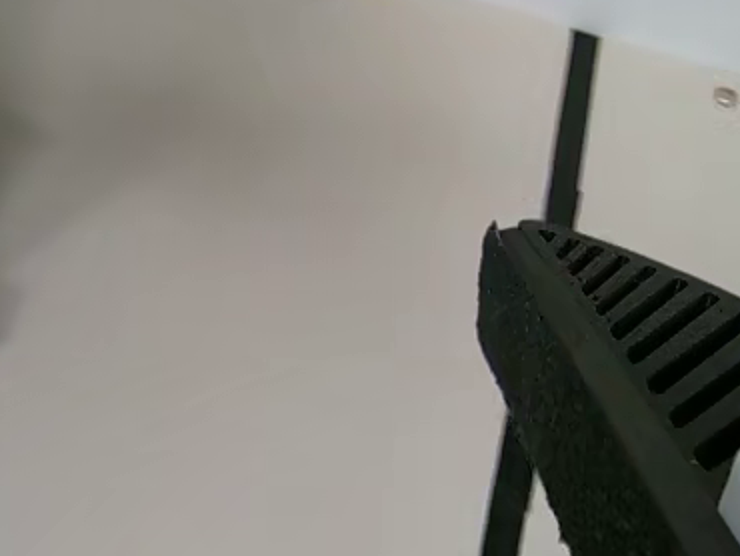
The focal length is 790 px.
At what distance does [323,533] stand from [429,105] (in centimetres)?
24.6

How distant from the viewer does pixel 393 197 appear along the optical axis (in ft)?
1.458

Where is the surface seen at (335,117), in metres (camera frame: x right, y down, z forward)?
(-0.021, -0.095, 0.458)

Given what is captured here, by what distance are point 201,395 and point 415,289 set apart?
12.5 cm

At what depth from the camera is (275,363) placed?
40.2 centimetres

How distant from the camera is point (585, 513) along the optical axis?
8.6cm

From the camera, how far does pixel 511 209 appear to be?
0.453m

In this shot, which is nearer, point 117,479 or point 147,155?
point 117,479

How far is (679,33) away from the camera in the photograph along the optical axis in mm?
489

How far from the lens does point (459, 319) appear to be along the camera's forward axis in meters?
0.426

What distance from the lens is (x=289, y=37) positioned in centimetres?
47.2

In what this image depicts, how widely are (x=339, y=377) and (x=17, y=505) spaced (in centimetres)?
16.5

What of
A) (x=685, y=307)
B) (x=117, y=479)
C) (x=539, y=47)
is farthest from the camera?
(x=539, y=47)

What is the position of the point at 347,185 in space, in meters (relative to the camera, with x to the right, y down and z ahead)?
(-0.014, -0.053, 0.443)

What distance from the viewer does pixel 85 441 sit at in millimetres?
374

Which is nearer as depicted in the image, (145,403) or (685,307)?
(685,307)

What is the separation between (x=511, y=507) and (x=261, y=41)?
0.295 m

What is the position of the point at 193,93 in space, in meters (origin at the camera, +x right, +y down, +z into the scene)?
(-0.104, -0.109, 0.449)

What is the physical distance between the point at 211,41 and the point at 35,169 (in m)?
0.132

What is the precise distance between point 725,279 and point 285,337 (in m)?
0.244

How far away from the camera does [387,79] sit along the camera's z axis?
1.548 feet

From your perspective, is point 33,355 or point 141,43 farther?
point 141,43

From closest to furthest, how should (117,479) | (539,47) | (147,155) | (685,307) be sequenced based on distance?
(685,307)
(117,479)
(147,155)
(539,47)
